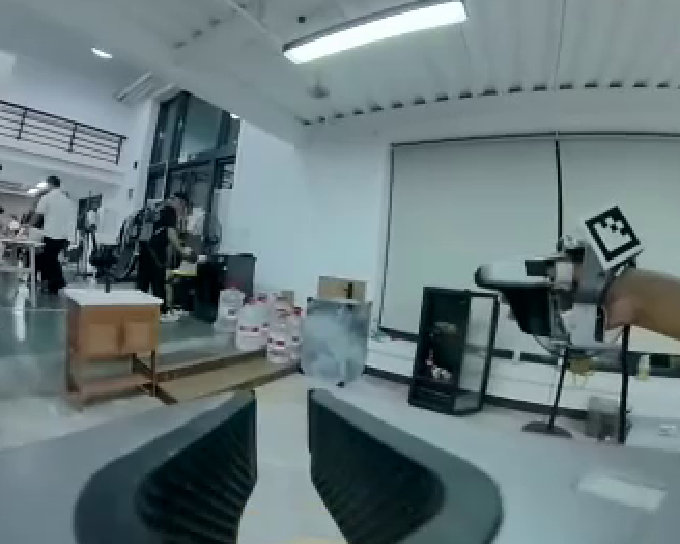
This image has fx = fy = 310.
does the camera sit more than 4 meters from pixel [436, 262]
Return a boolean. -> False
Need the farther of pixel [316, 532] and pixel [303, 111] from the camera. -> Pixel [303, 111]
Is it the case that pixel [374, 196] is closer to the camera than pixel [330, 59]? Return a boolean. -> False
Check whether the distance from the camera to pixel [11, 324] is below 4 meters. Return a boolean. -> True
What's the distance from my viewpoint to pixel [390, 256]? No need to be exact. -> 3.6 meters
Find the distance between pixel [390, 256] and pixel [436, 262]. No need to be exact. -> 0.5 meters
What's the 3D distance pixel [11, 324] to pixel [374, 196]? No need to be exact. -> 3.9 meters
